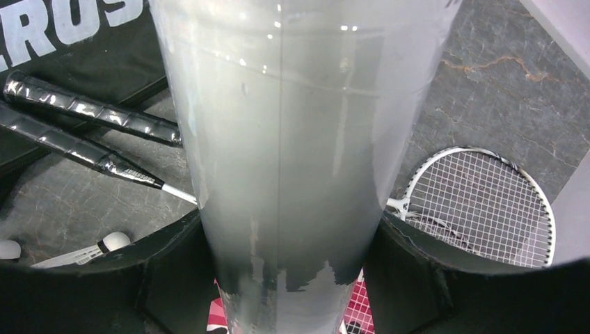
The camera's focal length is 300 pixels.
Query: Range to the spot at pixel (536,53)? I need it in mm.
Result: 406 millimeters
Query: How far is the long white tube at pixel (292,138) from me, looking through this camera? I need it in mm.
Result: 60 millimeters
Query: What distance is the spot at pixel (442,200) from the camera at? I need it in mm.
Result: 390 millimeters
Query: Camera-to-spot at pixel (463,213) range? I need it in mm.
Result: 397 millimeters
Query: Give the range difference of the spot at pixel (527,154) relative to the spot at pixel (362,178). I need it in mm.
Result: 341 millimeters
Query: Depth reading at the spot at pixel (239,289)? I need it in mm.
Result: 106 millimeters
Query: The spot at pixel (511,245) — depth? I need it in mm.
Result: 414 millimeters
